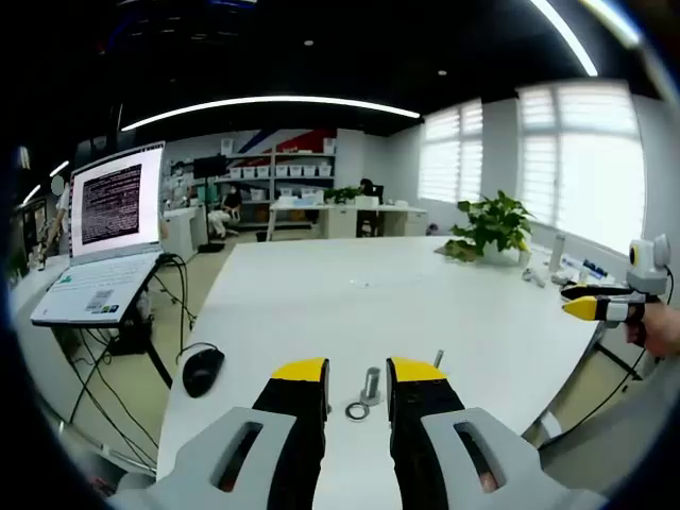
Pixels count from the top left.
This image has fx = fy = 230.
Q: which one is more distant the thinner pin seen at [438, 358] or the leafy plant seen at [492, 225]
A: the leafy plant
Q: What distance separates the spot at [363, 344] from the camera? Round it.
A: 43 centimetres
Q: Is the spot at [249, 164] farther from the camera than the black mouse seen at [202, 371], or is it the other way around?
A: the spot at [249, 164]
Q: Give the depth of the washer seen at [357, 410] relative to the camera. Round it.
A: 28 centimetres
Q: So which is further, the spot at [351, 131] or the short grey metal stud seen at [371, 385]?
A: the spot at [351, 131]
